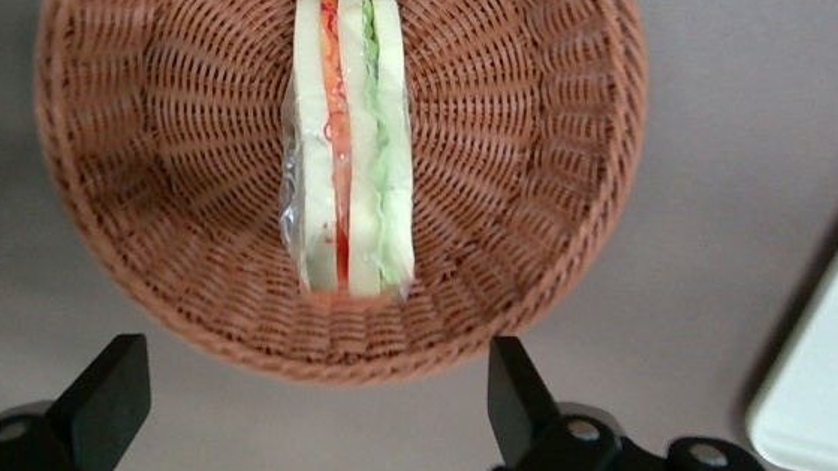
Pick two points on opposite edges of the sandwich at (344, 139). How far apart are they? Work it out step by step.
Physical size ≈ 4.9 cm
Opposite edges: (295, 140), (408, 138)
Size in the image = √((408 - 295)² + (140 - 138)²) = 113 px
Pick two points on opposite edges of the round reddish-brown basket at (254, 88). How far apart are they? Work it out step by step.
Physical size ≈ 28.6 cm
Opposite edges: (36, 88), (644, 88)
Size in the image = 644 - 36 = 608 px
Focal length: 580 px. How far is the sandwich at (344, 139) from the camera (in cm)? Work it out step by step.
Distance from the camera = focal length × physical size / size in the image = 580 × 4.9 / 113 = 25.2 cm
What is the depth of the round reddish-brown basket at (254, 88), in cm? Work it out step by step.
Distance from the camera = focal length × physical size / size in the image = 580 × 28.6 / 608 = 27.3 cm
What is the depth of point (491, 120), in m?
0.312
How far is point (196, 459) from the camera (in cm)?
40.7
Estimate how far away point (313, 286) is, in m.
0.228
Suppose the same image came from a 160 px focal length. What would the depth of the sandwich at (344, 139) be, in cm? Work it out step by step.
Distance from the camera = focal length × physical size / size in the image = 160 × 4.9 / 113 = 6.9 cm
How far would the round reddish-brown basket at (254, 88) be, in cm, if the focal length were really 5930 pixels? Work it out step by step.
Distance from the camera = focal length × physical size / size in the image = 5930 × 28.6 / 608 = 278.9 cm
